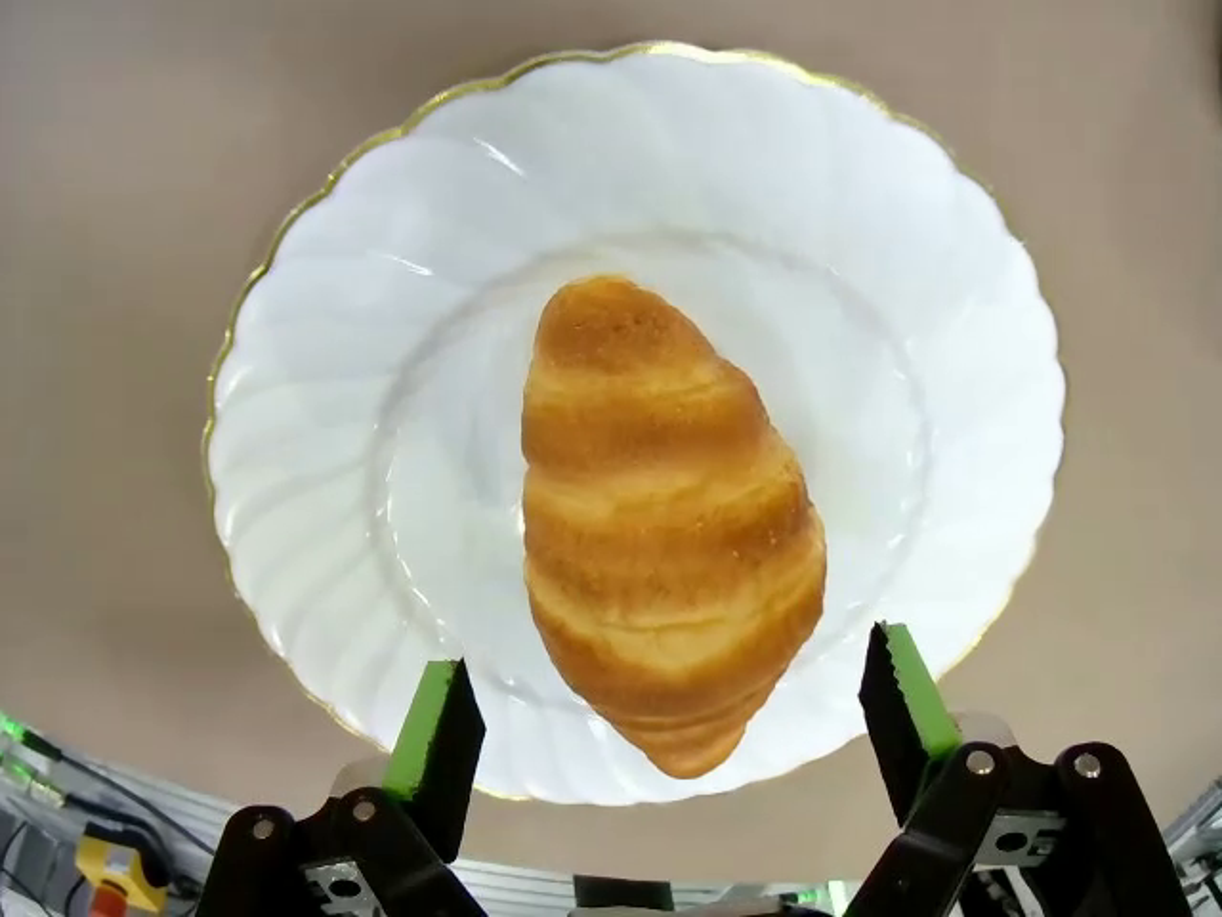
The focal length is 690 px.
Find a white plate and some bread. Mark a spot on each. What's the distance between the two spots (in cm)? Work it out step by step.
White plate: at (308, 421), depth: about 14.5 cm
Bread: at (669, 514), depth: about 13.0 cm
Offset across the image: about 8.1 cm
Depth offset = 14.5 - 13.0 = 1.5 cm
Straight-line distance = sqrt(offset across the image^2 + depth offset^2) = sqrt(8.1^2 + 1.5^2) = 8.2 cm
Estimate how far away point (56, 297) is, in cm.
13.2
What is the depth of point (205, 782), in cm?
23.7
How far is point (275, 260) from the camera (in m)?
0.12
